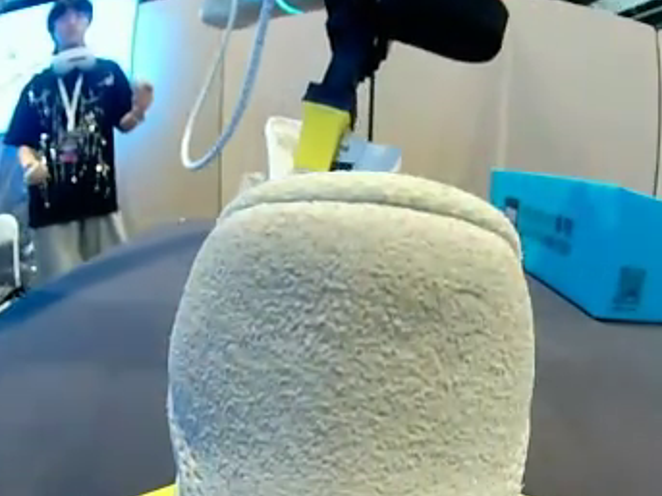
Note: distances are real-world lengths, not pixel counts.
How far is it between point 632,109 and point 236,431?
7.103ft

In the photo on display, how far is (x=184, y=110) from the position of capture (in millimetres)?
1839

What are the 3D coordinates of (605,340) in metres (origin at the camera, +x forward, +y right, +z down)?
(0.305, 0.252, 0.072)

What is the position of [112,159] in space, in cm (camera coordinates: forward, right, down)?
(139.6, -83.0, -38.3)

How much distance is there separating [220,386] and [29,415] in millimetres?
206

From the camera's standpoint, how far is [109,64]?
4.177 feet

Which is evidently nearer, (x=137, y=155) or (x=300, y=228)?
(x=300, y=228)

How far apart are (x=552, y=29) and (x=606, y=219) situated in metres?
1.765

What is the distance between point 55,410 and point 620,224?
1.605 feet

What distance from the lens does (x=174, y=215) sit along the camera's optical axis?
1921 mm

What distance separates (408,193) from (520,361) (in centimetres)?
3.3

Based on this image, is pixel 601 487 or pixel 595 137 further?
pixel 595 137

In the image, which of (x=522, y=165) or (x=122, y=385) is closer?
(x=122, y=385)

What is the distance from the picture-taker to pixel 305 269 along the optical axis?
61 millimetres

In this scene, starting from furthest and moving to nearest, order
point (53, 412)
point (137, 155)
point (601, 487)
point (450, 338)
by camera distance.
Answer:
point (137, 155), point (53, 412), point (601, 487), point (450, 338)

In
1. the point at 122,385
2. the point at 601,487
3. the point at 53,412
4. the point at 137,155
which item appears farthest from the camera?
the point at 137,155

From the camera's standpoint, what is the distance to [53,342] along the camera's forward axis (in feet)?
0.874

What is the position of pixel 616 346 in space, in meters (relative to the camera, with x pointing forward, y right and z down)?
(0.291, 0.256, 0.074)

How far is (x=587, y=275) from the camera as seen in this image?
37.9 centimetres

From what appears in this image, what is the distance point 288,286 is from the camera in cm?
6.1

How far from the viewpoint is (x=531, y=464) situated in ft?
0.513

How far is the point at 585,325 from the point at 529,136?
1.626 meters

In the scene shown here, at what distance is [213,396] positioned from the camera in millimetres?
59
